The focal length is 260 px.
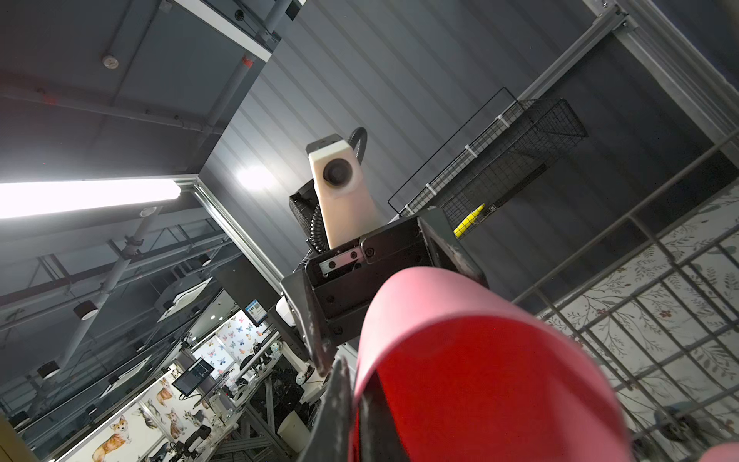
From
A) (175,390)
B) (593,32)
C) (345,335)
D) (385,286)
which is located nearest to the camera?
(385,286)

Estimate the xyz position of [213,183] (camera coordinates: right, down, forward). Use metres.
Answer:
(-0.466, -0.125, 0.844)

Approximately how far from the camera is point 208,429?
2659mm

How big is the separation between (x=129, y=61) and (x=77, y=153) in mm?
914

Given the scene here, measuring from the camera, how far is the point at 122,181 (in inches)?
24.96

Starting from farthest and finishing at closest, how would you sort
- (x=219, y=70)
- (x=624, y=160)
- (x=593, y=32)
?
(x=219, y=70) → (x=624, y=160) → (x=593, y=32)

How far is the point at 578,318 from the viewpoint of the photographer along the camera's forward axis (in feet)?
1.704

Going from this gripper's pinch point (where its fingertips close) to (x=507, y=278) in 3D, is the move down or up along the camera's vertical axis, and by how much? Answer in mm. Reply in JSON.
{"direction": "down", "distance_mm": 81}

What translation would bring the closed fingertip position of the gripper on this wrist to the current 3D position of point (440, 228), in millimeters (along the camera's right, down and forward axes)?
(60, -48, 88)

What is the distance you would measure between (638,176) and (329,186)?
0.759m

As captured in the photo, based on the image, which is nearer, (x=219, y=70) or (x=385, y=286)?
(x=385, y=286)

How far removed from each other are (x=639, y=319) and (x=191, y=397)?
12.043 ft

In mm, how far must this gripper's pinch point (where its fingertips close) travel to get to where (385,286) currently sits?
43

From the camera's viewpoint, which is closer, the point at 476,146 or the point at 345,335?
the point at 345,335

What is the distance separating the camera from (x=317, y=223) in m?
0.285

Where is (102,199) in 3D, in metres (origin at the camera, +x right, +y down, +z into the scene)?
(-0.574, -0.055, 0.586)

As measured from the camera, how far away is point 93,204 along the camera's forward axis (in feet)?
1.868

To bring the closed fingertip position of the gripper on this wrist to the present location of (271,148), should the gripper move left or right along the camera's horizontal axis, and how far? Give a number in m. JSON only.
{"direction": "left", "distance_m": 0.251}

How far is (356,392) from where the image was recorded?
2.89 inches

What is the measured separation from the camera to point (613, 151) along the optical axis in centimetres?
57.8

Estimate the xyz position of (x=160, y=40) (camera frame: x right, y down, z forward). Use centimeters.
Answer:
(-163.8, -145.0, 216.7)

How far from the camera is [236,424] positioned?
102.48 inches

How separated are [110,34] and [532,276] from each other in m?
3.026

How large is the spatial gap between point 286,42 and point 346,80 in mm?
195

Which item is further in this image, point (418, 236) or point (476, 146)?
point (476, 146)

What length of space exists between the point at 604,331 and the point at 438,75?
59.7cm

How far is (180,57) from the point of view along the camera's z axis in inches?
92.64
